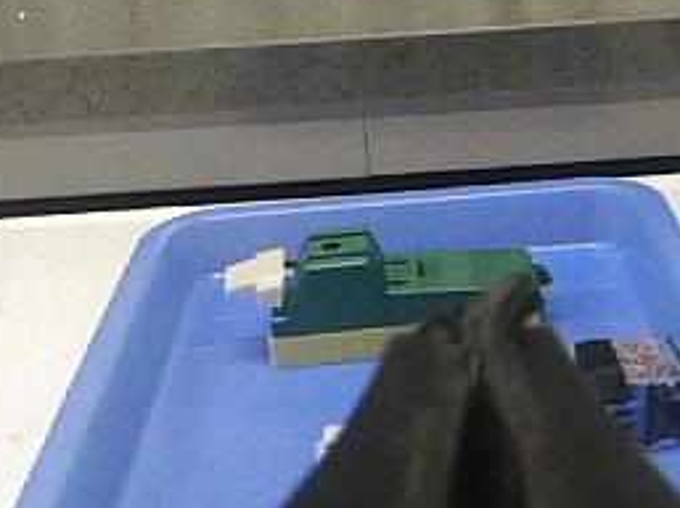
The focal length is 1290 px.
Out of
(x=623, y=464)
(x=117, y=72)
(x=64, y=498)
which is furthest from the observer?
(x=117, y=72)

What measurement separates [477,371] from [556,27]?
62.4cm

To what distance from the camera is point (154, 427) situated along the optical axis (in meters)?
0.54

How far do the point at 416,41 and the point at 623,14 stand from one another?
118 millimetres

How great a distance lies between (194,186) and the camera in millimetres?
774

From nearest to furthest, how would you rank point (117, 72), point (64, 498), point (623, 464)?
point (623, 464) < point (64, 498) < point (117, 72)

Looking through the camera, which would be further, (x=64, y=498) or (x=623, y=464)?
(x=64, y=498)

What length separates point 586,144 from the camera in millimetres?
743

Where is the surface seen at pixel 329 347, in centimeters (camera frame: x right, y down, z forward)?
(-0.4, 4.0, 56.9)

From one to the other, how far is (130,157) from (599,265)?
289 mm

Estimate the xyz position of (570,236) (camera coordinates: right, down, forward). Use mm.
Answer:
(117, -8, 655)

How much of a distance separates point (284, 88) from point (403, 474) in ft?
2.15

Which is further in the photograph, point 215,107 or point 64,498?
point 215,107

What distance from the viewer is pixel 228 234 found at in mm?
662

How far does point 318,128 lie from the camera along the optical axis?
2.458 feet

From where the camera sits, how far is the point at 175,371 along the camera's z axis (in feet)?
1.90

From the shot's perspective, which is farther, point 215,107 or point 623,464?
point 215,107

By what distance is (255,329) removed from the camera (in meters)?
0.61

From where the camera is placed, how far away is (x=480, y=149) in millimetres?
750

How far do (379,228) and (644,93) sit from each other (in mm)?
182

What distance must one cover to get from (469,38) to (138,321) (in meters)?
0.25

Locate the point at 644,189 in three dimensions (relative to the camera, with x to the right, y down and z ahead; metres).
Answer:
(0.152, -0.032, 0.641)

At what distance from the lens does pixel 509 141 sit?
74.5cm
